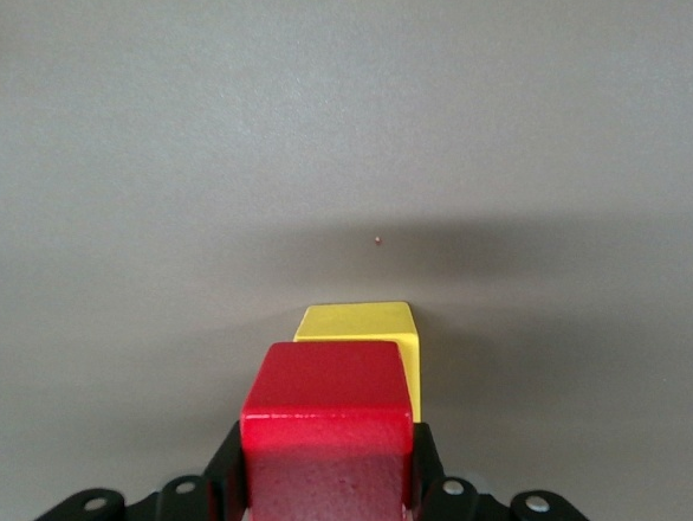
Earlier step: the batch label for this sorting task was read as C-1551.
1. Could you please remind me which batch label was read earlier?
The batch label read earlier was C-1551.
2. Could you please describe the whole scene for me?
A red block sits at the bottom of the view, with a yellow block partly hidden behind it. Dark gripper parts are visible on either side, and the background is a plain grey surface with soft shadows and a tiny speck.
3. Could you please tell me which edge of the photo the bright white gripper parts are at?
The gripper parts are actually black, and they are at the bottom edge of the photo.
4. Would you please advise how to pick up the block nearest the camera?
Grip it gently by opposite sides.
5. How far is the deep red cube located at (325, 410) away from the yellow cube located at (361, 327) (centimetres)?
6.4cm
